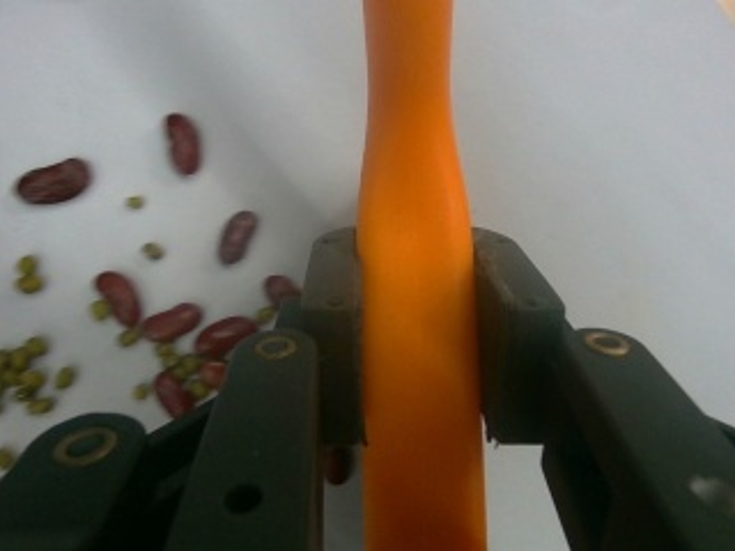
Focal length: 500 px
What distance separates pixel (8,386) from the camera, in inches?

4.8

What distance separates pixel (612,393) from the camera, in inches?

2.4

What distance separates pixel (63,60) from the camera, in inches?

5.3

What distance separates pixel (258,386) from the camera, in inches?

2.5

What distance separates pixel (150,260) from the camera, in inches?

5.3

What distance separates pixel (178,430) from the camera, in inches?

2.7

